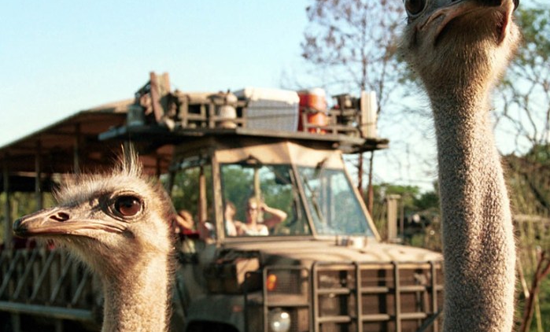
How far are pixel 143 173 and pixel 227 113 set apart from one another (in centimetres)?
305

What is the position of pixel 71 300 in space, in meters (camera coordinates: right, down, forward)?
(-1.95, 1.29, 9.18)

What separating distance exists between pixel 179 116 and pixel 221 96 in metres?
0.37

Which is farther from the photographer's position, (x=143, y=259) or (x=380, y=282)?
(x=380, y=282)

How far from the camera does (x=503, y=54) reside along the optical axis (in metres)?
3.01

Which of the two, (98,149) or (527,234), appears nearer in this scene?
(98,149)

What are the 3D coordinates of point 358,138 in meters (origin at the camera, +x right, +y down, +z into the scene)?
(0.71, -0.23, 8.27)

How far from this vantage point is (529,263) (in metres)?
12.2

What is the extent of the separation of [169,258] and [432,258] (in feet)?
12.9

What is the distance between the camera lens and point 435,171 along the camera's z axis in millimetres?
3233

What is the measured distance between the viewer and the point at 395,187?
15055 mm

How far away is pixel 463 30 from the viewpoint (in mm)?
2906

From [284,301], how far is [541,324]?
6168mm

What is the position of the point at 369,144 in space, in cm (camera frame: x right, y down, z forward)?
(83, -19, 854)

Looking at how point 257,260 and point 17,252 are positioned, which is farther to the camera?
point 17,252

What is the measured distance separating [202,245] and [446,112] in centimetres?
489

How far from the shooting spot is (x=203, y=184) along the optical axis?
7.81 m

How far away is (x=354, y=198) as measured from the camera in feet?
26.5

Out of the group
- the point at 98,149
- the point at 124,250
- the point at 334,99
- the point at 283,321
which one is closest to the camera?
the point at 124,250

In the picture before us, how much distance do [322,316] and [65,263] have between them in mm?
3409

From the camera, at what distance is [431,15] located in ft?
9.62

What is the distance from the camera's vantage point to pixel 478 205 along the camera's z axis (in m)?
2.84

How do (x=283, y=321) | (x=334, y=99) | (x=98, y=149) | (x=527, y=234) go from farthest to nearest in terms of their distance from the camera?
(x=527, y=234) → (x=98, y=149) → (x=334, y=99) → (x=283, y=321)
